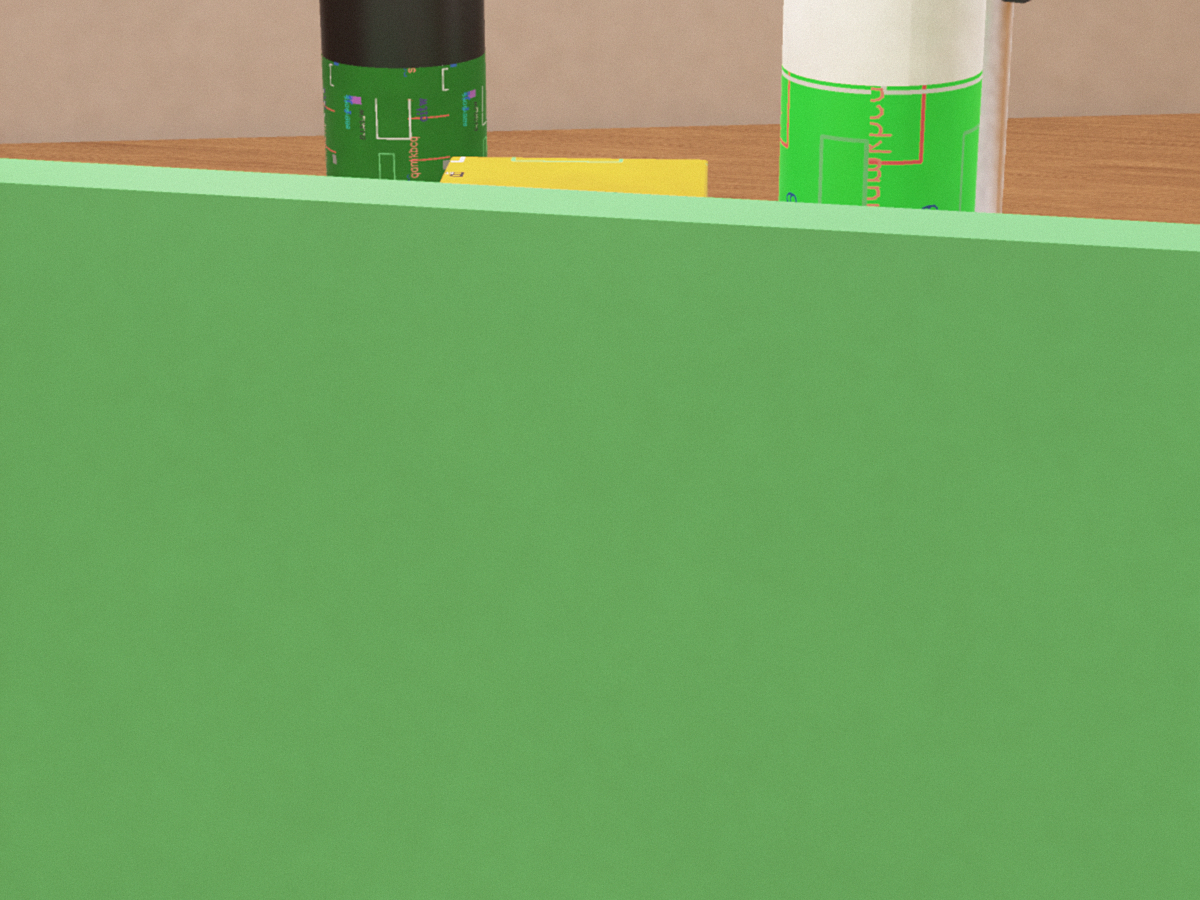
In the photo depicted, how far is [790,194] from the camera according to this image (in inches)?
42.19

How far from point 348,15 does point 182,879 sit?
0.600m

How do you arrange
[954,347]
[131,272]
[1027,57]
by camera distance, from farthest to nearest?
[1027,57] → [131,272] → [954,347]

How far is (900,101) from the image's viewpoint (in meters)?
1.030

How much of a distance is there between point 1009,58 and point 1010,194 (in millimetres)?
2885

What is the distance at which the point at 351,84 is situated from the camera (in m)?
1.098

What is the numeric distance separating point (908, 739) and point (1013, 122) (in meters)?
4.173

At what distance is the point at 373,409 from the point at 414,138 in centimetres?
60.4

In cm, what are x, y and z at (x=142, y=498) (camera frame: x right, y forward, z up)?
(-10.1, 53.3, -1.1)

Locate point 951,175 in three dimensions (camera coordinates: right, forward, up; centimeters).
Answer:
(15.3, 105.2, 11.9)

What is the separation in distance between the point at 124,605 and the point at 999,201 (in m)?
0.789

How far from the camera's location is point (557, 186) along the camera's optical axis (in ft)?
2.860

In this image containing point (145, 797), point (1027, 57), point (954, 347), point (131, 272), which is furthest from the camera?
point (1027, 57)

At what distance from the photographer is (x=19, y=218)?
1.693 feet

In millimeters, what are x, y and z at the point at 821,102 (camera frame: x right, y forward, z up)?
(95, 1042, 150)

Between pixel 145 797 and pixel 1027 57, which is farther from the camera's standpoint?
pixel 1027 57

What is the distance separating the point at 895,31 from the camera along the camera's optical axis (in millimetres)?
1020

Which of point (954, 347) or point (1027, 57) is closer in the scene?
point (954, 347)

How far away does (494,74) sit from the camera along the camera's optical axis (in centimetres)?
446.8

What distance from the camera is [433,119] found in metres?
1.100

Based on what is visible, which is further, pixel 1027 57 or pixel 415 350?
pixel 1027 57

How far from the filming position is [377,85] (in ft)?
3.585

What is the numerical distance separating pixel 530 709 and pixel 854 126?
0.558 m
